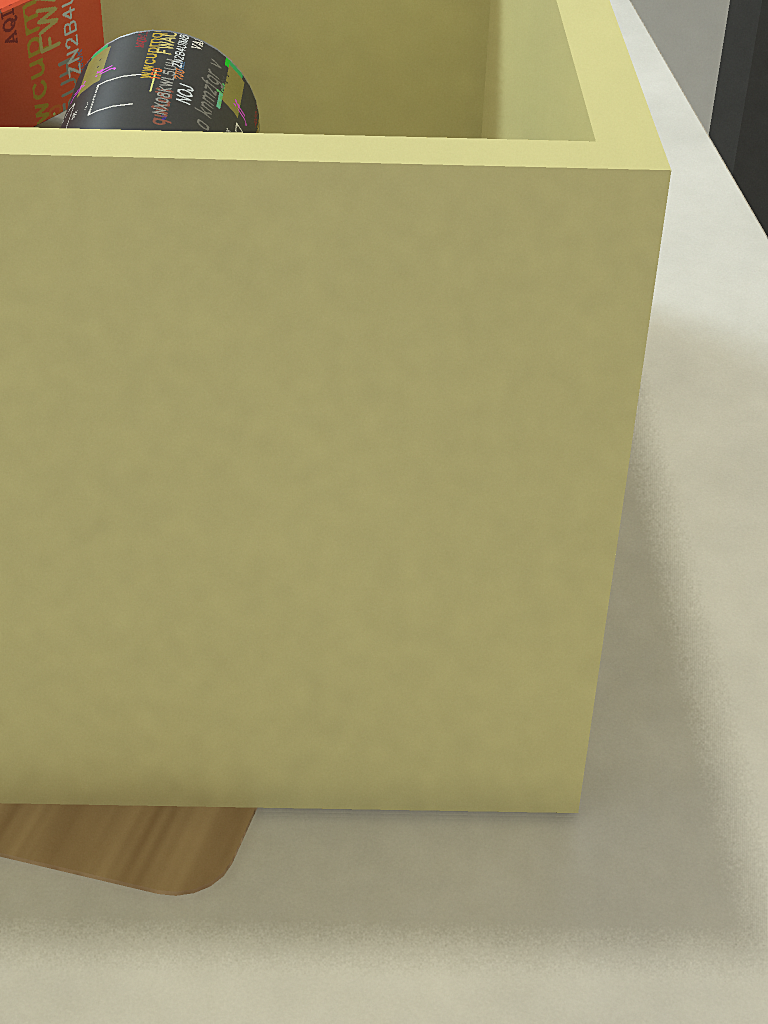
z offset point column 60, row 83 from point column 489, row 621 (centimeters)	11.1
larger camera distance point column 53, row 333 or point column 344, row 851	point column 344, row 851
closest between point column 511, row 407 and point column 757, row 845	point column 511, row 407
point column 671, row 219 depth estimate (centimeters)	66.2
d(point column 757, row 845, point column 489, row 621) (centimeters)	9.4
